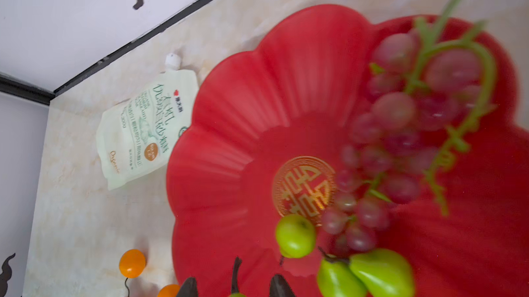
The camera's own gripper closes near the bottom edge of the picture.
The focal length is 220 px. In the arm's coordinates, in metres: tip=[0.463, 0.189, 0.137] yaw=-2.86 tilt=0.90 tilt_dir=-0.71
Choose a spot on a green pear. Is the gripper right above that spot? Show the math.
Green pear: pixel (381, 267)
Spot straight below the gripper: (231, 287)
Gap right in the picture ≈ 0.052 m
Gap up in the picture ≈ 0.001 m
Picture right, in the arm's axes = (cos(yaw), sin(yaw)) = (cos(-2.86), sin(-2.86)) = (-0.961, -0.278)
Picture up, in the arm's axes = (-sin(yaw), cos(yaw)) = (0.278, -0.961)
Move = gap right × picture right + gap up × picture up = 0.052 × (-0.961, -0.278) + 0.001 × (0.278, -0.961) = (-0.050, -0.015) m
Target = tip + move = (0.463, 0.189) + (-0.050, -0.015) = (0.413, 0.174) m
Distance to move = √((-0.050)² + (-0.015)²) = 0.052 m
Lined up (within 0.02 m)? 0.052 ≥ 0.02, so no
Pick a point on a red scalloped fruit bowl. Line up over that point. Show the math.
Red scalloped fruit bowl: pixel (280, 98)
Spot straight below the gripper: (231, 287)
Gap right in the picture ≈ -0.010 m (as if seen from straight overhead; perspective puts the point's pixel right of the landing spot)
Gap up in the picture ≈ 0.132 m
Picture right, in the arm's axes = (cos(yaw), sin(yaw)) = (cos(-2.86), sin(-2.86)) = (-0.961, -0.278)
Picture up, in the arm's axes = (-sin(yaw), cos(yaw)) = (0.278, -0.961)
Move = gap right × picture right + gap up × picture up = -0.010 × (-0.961, -0.278) + 0.132 × (0.278, -0.961) = (0.046, -0.124) m
Target = tip + move = (0.463, 0.189) + (0.046, -0.124) = (0.509, 0.065) m
Distance to move = √(0.046² + (-0.124)²) = 0.132 m
Lined up before the move (within 0.02 m)? 0.132 ≥ 0.02, so no
